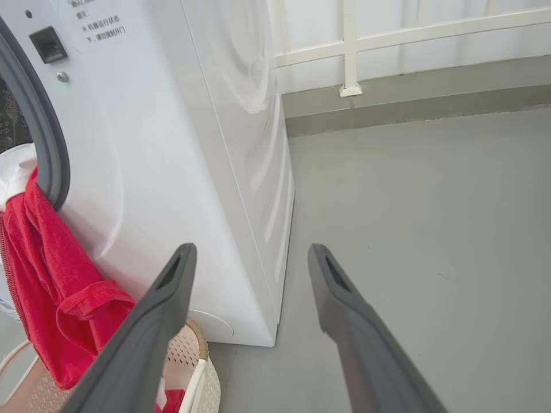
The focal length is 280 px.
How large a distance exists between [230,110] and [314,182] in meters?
0.555

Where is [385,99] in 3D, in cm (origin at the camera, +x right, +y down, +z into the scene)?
(36.4, -35.4, 101.0)

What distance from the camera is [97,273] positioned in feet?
1.074

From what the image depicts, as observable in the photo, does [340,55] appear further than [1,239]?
Yes

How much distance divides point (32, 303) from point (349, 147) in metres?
0.891

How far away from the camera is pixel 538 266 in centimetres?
51.1

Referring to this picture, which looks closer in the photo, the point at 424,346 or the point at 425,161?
the point at 424,346

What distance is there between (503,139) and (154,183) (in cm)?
93.9

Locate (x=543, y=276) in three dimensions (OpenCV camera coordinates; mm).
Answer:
(447, 117, 494)

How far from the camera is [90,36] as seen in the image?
175mm

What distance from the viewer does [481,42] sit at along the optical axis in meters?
1.073

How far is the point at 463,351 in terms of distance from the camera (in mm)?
420

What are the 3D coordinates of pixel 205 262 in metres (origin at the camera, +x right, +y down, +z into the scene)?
(-0.080, 0.064, 0.311)

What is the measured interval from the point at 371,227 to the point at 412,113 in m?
0.535

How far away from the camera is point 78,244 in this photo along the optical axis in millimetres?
318

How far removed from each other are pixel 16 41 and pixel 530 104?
120.9cm

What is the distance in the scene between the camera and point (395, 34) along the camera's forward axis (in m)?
0.996

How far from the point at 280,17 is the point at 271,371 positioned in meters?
1.069

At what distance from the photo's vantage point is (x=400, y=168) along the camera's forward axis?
31.77 inches

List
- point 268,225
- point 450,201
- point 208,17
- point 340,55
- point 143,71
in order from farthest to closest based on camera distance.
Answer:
point 340,55, point 450,201, point 268,225, point 208,17, point 143,71

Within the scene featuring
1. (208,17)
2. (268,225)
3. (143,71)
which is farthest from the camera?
(268,225)

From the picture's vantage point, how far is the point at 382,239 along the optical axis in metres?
0.622

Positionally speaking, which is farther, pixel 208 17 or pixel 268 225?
pixel 268 225
